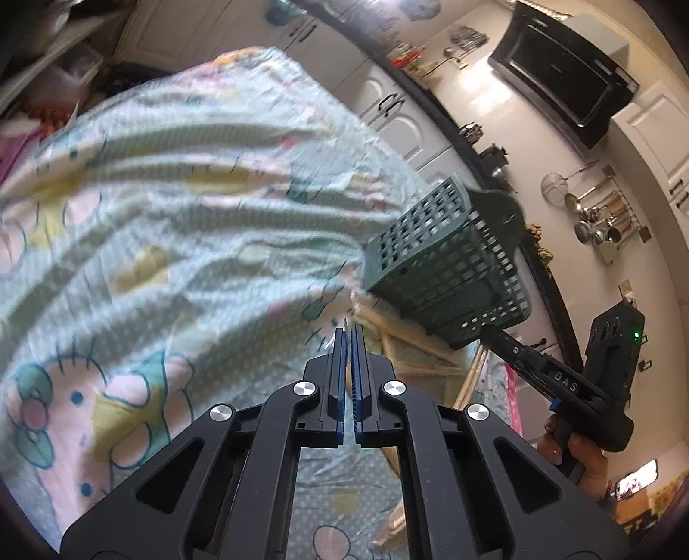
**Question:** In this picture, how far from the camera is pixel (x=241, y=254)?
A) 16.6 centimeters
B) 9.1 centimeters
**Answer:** A)

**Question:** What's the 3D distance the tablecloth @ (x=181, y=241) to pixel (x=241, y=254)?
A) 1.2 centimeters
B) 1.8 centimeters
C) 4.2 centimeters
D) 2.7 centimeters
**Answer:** C)

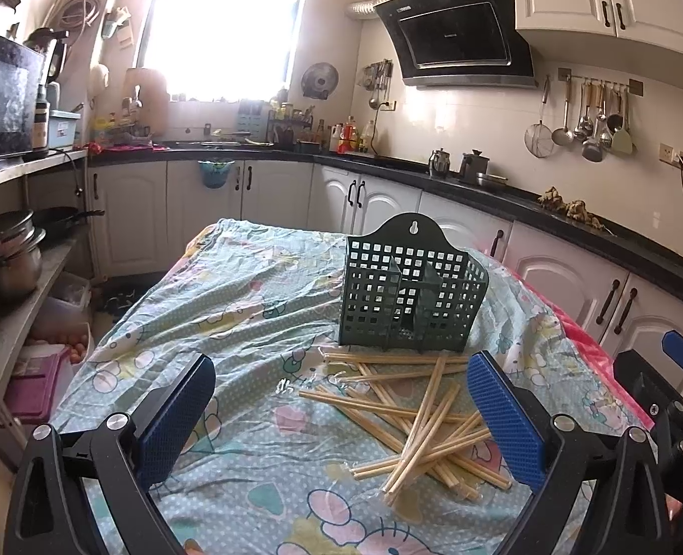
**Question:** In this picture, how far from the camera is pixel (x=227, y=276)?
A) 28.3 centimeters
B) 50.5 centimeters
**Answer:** B)

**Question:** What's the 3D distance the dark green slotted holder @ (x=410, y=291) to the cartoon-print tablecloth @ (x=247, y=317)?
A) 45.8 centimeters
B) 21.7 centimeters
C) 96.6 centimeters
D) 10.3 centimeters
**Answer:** B)

